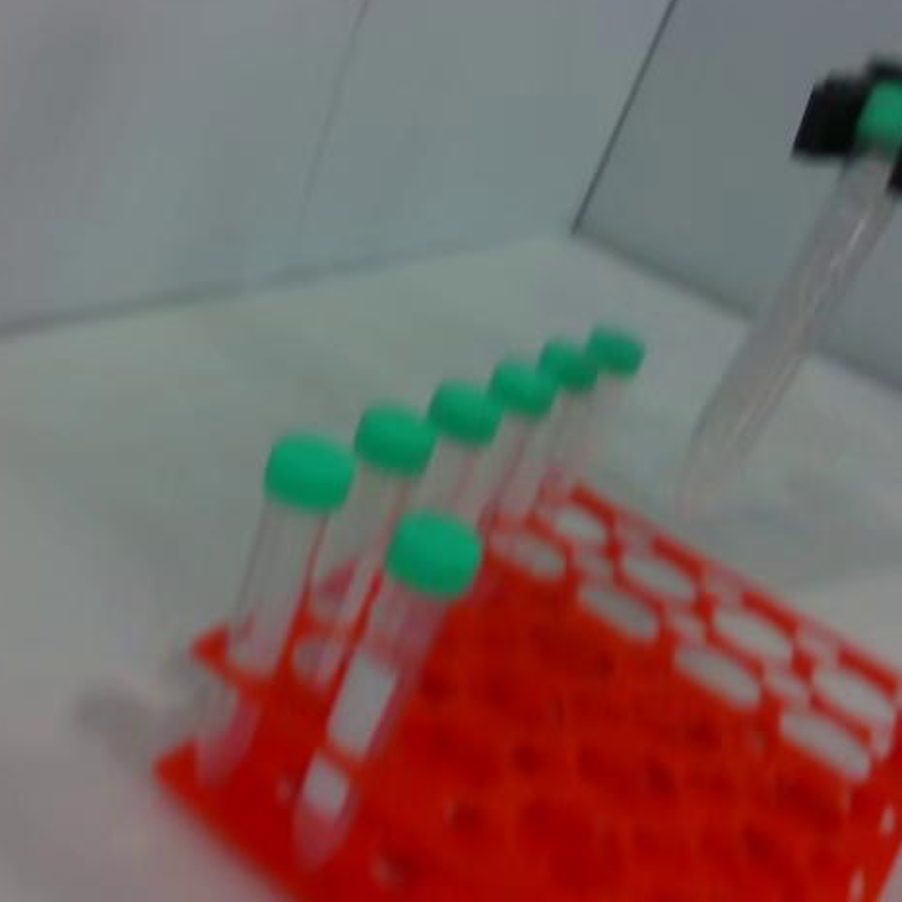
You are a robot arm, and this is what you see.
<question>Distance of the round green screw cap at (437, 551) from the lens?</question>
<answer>~25.2cm</answer>
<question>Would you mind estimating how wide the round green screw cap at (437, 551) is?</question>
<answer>~2.0cm</answer>
